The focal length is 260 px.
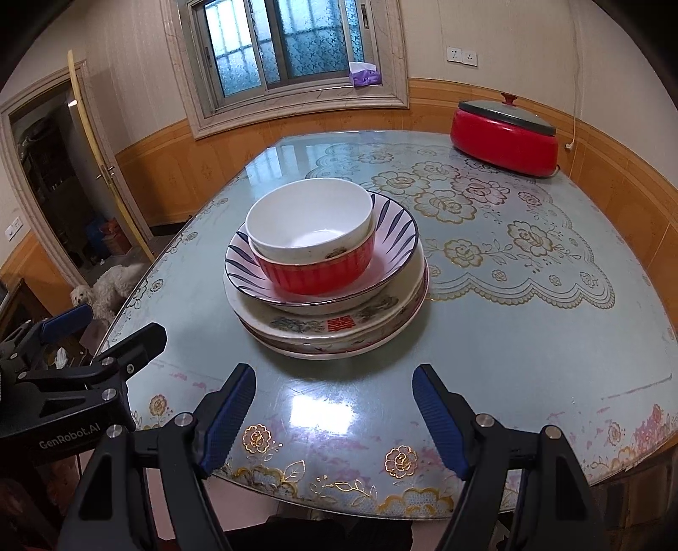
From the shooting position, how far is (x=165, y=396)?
221mm

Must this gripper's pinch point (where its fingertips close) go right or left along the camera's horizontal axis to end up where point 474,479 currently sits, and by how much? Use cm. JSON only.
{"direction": "right", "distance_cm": 3.8}

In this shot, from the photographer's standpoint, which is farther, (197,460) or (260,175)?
(260,175)

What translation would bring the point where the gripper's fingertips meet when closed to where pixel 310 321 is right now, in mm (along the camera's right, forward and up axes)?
(-19, 72, 16)

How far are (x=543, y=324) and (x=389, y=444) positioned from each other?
21.0 cm

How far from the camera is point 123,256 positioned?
2150 mm

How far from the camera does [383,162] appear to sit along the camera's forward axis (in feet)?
1.738

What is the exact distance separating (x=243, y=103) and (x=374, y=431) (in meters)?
1.819

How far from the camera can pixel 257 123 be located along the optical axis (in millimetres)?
1313

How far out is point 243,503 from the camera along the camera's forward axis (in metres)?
0.154

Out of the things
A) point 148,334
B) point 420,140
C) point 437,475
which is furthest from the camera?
point 420,140

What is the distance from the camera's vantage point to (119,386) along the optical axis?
0.078 metres

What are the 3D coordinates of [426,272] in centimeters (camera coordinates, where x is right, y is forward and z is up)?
(8.8, 23.5, 2.2)

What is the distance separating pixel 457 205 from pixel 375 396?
342 mm

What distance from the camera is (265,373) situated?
0.233 metres

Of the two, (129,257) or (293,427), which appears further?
(129,257)

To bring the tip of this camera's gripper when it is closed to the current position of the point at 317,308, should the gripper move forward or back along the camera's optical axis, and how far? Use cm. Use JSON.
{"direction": "forward", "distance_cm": 6.6}

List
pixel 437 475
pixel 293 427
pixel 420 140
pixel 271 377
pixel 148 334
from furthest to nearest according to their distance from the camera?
1. pixel 420 140
2. pixel 271 377
3. pixel 293 427
4. pixel 437 475
5. pixel 148 334

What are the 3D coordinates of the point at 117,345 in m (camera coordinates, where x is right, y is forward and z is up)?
(-0.109, 0.096, -0.025)

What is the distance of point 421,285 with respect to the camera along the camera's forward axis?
22.1cm

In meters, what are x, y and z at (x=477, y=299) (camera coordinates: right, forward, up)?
(0.159, 0.256, -0.004)

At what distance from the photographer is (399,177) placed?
47.2 centimetres

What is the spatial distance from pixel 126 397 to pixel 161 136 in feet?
7.222

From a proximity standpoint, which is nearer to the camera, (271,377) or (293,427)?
(293,427)

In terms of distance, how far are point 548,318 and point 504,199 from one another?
0.910ft

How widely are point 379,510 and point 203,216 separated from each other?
553 mm

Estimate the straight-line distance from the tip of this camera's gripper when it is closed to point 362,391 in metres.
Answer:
0.096
